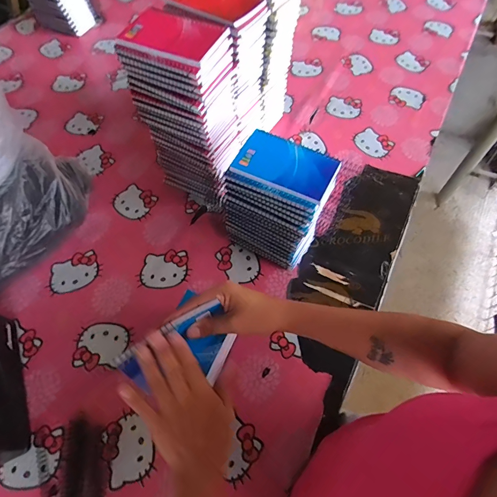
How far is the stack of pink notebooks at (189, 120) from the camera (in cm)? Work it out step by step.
Opposite edges: (152, 7), (220, 209)
True size ~ 35.8 cm
Size in pixels = sqrt((220 - 152)**2 + (209 - 7)**2) = 213 px
Focal length ~ 340 px
Depth = focal length * true size / size in pixels = 340 * 35.8 / 213 = 57.1 cm
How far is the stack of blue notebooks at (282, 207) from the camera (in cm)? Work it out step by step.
Opposite edges: (298, 144), (253, 253)
True size ~ 18.7 cm
Size in pixels = sqrt((298 - 253)**2 + (253 - 144)**2) = 118 px
Depth = focal length * true size / size in pixels = 340 * 18.7 / 118 = 53.9 cm
